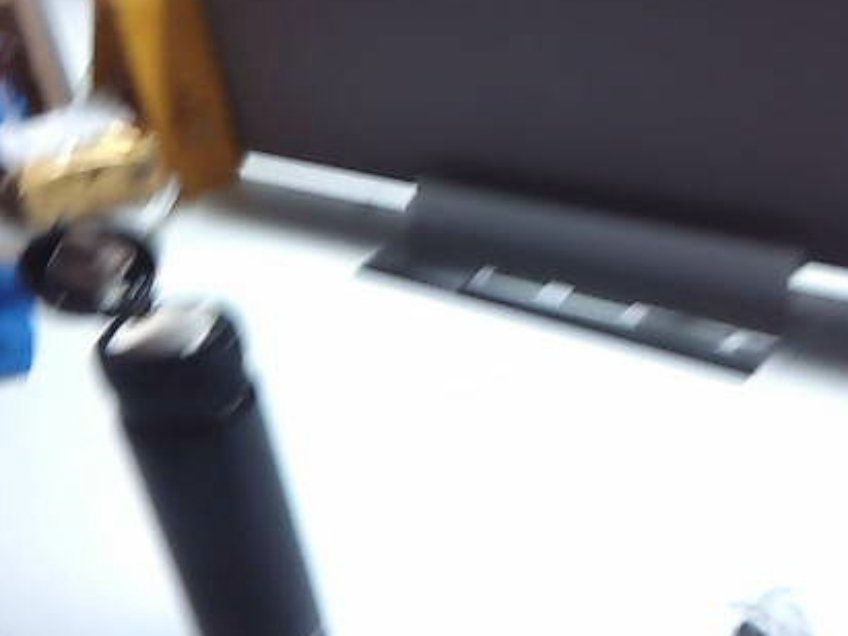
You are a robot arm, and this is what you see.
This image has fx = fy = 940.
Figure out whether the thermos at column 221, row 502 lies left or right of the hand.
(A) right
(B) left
B
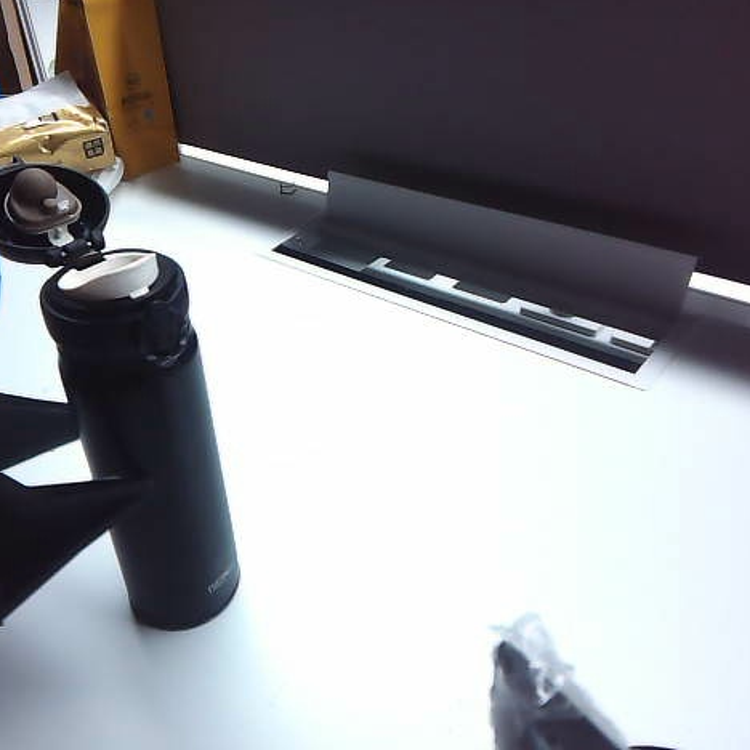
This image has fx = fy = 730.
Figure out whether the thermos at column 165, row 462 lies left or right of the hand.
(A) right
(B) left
B
